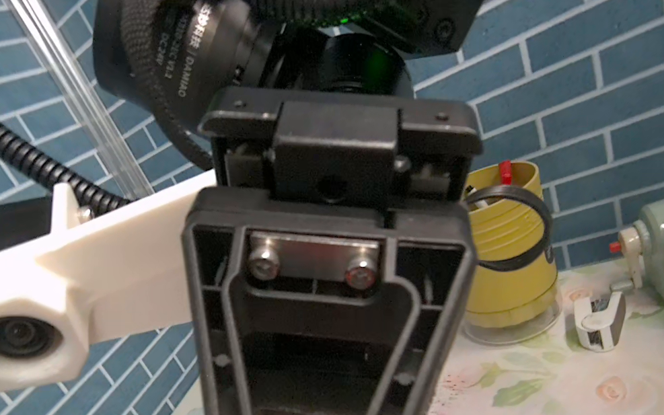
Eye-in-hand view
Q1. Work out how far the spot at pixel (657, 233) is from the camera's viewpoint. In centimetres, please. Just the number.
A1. 43.8

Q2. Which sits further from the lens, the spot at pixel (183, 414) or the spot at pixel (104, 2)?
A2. spot at pixel (183, 414)

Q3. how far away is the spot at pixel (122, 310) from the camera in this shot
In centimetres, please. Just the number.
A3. 12.5

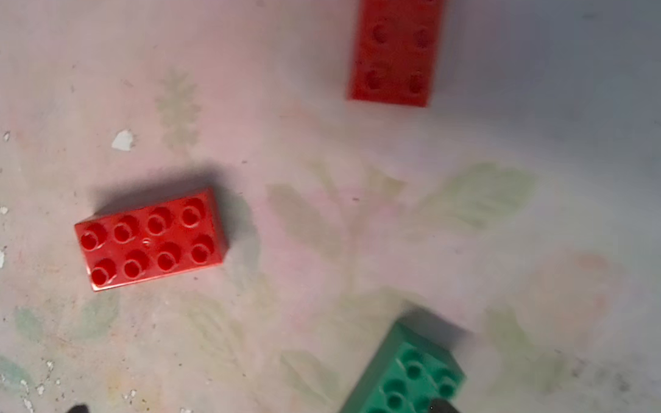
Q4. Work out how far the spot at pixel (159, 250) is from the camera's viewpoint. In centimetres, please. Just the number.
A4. 17.5

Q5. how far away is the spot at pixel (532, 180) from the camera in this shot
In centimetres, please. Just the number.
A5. 20.8

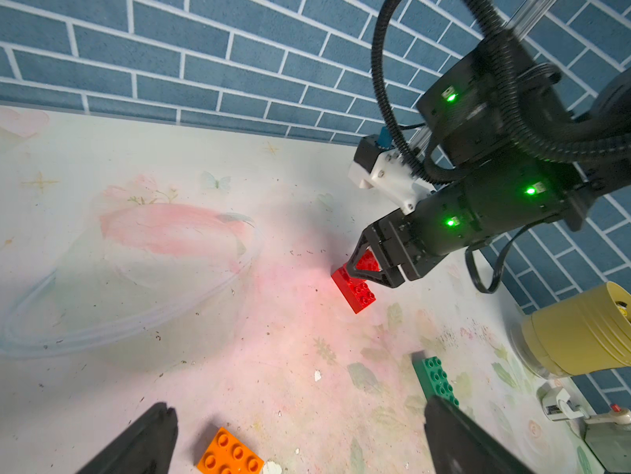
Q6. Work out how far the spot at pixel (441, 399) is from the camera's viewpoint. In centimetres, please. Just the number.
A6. 8.9

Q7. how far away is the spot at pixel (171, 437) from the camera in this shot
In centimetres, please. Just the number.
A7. 8.2

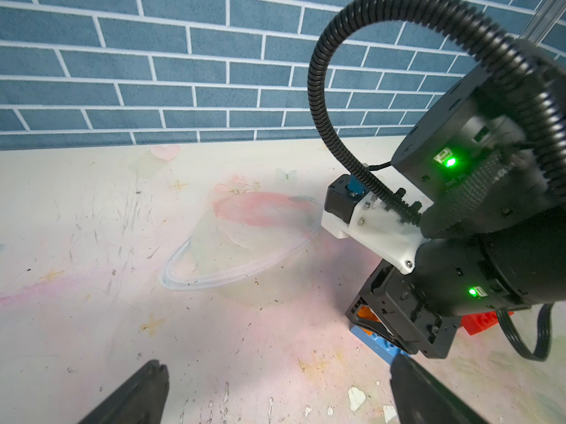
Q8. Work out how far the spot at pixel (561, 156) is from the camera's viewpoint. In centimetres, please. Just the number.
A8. 7.9

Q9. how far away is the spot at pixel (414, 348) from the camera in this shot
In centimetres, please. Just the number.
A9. 18.1

